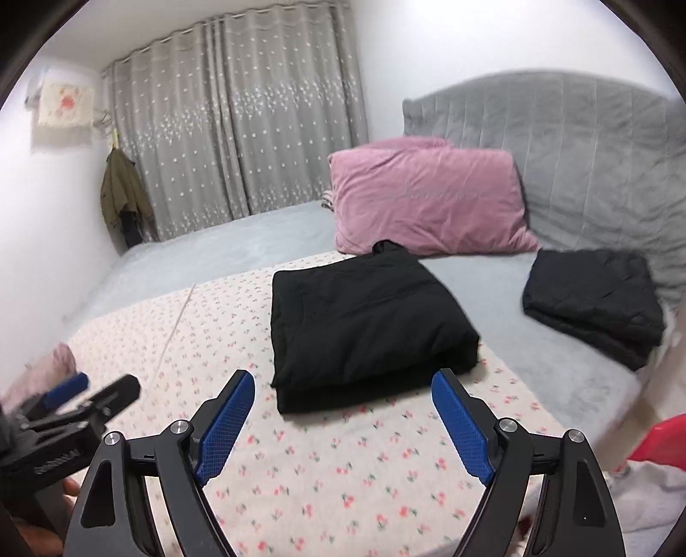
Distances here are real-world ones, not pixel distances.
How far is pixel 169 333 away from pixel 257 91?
266.5 centimetres

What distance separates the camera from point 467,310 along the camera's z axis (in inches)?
19.91

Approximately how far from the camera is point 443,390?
0.346 ft

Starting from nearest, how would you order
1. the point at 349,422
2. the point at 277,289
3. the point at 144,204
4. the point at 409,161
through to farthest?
the point at 349,422, the point at 277,289, the point at 409,161, the point at 144,204

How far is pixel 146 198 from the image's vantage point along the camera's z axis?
2095mm

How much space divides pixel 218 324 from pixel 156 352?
176 mm

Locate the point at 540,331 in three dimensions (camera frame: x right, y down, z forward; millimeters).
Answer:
(392, 68, 404)

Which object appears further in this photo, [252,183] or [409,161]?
[252,183]

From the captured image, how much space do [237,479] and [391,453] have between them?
0.672ft

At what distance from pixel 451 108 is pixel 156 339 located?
1585 mm

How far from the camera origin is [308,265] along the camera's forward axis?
806 mm

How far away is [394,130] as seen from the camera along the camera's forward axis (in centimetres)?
201.5

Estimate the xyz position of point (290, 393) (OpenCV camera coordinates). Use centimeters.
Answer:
(-7.3, 13.3, 33.7)

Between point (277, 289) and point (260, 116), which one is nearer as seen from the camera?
point (277, 289)

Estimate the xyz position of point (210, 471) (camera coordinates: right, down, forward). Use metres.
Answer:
(-0.044, 0.058, 0.064)

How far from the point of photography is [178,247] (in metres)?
1.248

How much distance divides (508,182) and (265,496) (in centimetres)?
102.1

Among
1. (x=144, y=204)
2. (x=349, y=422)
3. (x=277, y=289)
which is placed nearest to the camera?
(x=349, y=422)

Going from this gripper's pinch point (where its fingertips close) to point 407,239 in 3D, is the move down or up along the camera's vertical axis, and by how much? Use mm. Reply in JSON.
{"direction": "up", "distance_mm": 204}

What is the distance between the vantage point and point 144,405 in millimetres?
357

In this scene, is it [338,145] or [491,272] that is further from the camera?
[338,145]

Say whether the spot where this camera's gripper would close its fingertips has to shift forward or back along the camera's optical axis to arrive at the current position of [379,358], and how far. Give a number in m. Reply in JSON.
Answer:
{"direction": "forward", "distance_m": 0.205}

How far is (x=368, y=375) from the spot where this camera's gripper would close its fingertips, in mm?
219

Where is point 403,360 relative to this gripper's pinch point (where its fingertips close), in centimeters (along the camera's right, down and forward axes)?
(8.0, 4.8, 20.9)

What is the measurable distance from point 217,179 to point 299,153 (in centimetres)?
92.1

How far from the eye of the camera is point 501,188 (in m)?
0.689

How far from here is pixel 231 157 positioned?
7.394 feet
